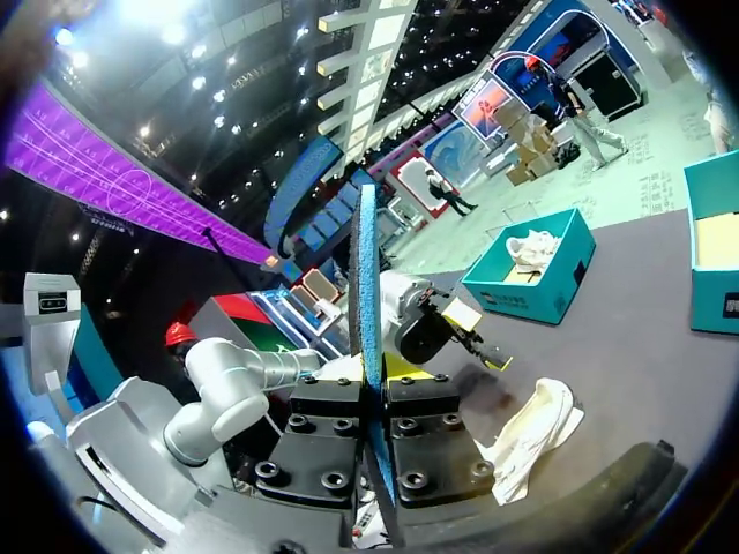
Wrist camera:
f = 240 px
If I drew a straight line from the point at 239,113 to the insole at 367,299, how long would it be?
669 centimeters
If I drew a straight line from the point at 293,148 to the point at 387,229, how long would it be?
412 centimeters
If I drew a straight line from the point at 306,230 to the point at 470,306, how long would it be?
729 centimeters
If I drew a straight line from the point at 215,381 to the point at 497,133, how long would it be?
822 centimeters
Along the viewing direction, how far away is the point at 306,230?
761 centimeters
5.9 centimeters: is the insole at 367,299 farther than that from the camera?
yep
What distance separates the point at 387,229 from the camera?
816 centimeters
